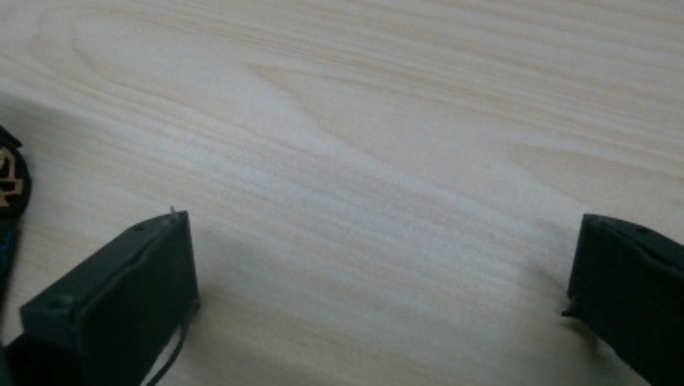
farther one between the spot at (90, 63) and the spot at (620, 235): spot at (90, 63)
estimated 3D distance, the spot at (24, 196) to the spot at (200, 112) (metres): 0.053
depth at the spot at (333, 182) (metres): 0.115
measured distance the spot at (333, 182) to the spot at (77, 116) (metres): 0.085
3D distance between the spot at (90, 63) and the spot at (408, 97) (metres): 0.109
